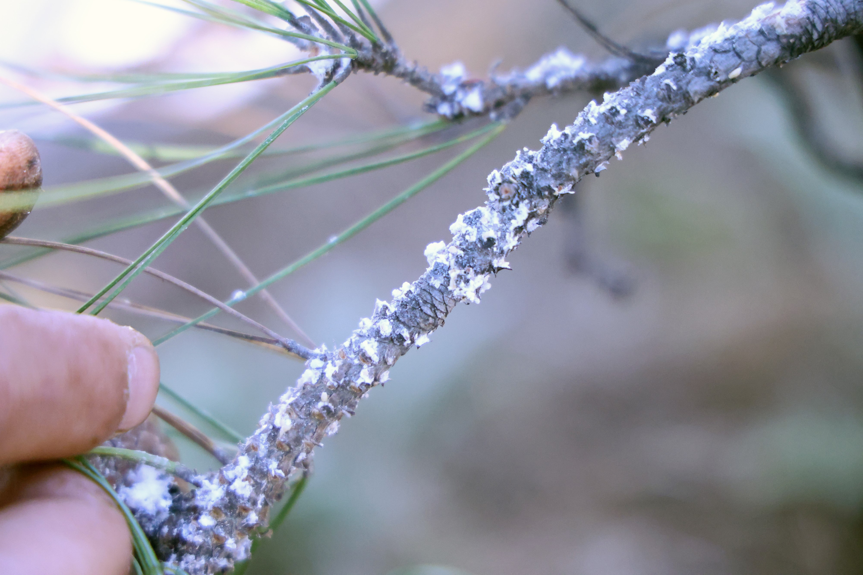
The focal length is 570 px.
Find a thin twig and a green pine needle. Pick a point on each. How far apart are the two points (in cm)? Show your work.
Thin twig: pixel (192, 434), depth ~ 7.4 cm
Green pine needle: pixel (350, 231), depth ~ 7.0 cm
Difference in the image plane ~ 3.4 cm
Depth difference = 7.4 - 7.0 = 0.4 cm
Straight-line distance = sqrt(difference in the image plane**2 + depth difference**2) = sqrt(3.4**2 + 0.4**2) = 3.4 cm
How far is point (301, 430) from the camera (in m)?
0.058
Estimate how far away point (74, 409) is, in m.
0.049
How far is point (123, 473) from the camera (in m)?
0.066
